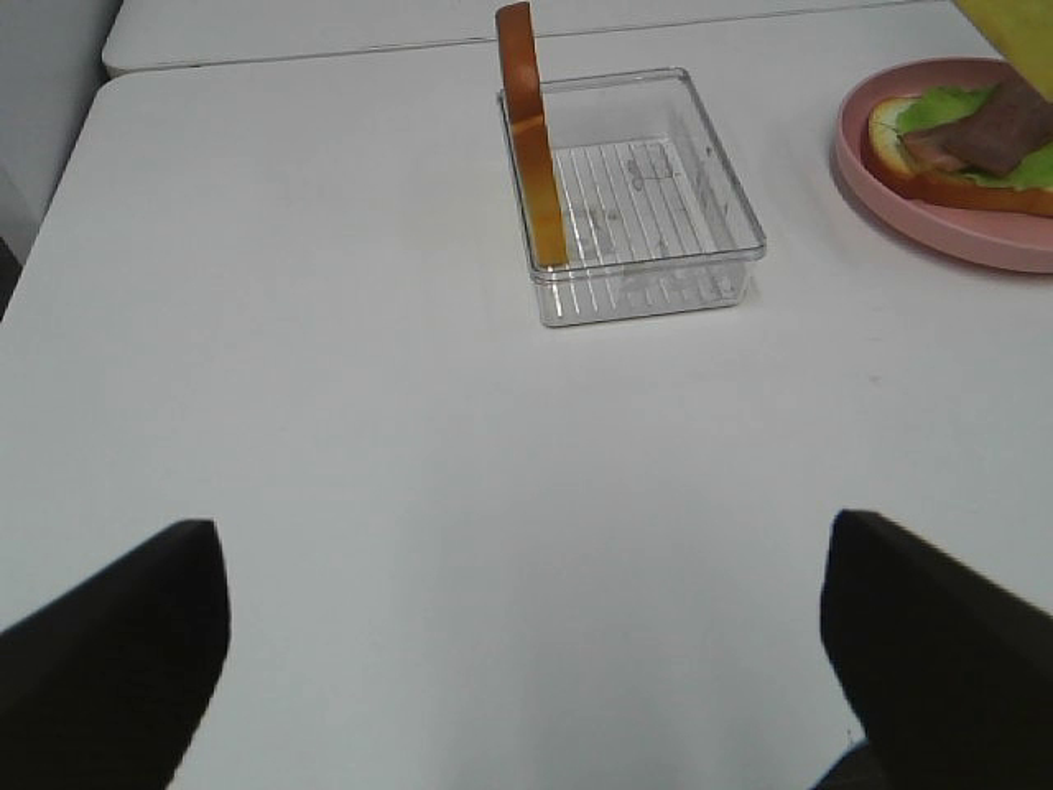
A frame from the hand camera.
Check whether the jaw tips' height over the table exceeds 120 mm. Yes
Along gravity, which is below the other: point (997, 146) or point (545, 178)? point (997, 146)
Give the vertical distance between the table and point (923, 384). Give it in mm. 0
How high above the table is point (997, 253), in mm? 19
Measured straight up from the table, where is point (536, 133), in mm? 99
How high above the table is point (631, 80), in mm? 46
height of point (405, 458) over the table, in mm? 0
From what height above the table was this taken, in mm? 358
